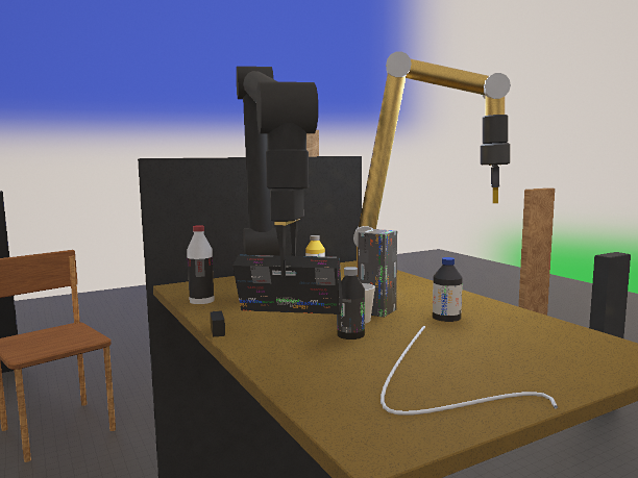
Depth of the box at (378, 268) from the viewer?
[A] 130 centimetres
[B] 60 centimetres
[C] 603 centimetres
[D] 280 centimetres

[A] 130 centimetres

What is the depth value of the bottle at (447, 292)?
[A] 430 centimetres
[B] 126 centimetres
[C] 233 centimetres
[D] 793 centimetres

[B] 126 centimetres

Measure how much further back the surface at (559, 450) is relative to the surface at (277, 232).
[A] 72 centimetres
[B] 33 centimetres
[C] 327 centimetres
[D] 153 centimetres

[D] 153 centimetres

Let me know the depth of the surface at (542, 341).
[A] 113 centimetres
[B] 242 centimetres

[A] 113 centimetres

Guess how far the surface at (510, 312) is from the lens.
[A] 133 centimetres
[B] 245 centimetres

[A] 133 centimetres

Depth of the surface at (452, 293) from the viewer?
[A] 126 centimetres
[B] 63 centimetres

[A] 126 centimetres

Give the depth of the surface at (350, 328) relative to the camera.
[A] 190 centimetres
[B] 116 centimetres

[B] 116 centimetres

